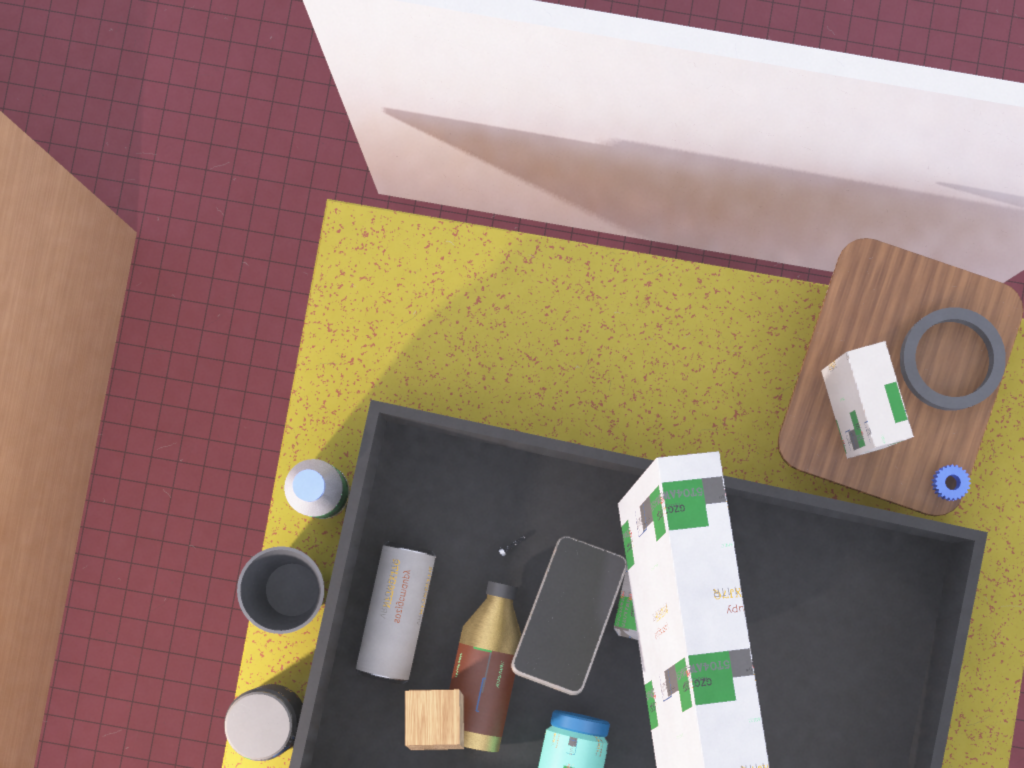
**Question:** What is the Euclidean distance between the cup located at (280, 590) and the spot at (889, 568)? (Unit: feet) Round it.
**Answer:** ~2 ft

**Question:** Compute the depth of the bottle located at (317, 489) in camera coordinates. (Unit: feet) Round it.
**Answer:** ~7 ft

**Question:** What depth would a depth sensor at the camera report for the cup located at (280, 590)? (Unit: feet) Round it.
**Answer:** ~7 ft

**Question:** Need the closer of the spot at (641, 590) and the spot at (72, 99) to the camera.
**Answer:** the spot at (641, 590)

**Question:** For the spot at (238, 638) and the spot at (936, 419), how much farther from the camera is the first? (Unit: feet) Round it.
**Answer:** ~2 ft

